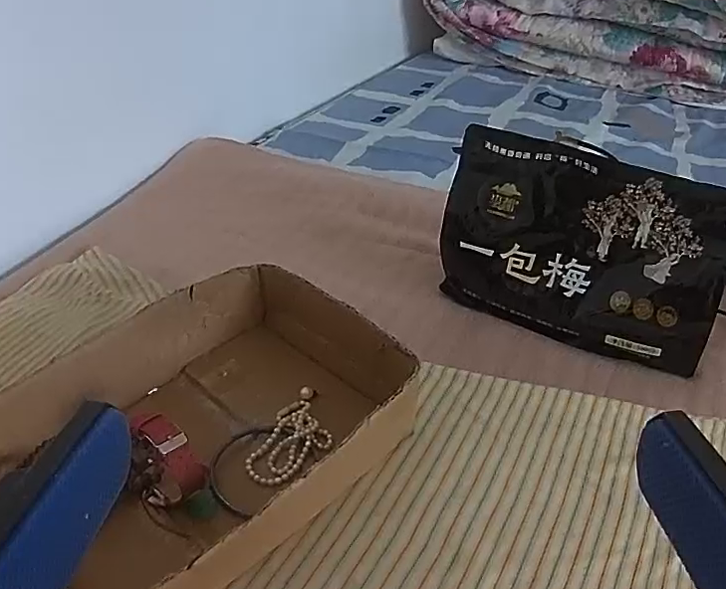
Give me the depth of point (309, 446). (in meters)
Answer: Roughly 0.386 meters.
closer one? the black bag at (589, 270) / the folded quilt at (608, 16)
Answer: The black bag is closer to the camera.
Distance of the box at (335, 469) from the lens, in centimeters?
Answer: That's 33.4 centimeters.
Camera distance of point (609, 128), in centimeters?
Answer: Estimated at 89.6 centimeters.
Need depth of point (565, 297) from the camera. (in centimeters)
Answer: The depth is 46.7 centimeters.
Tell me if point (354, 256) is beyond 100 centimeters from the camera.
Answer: No.
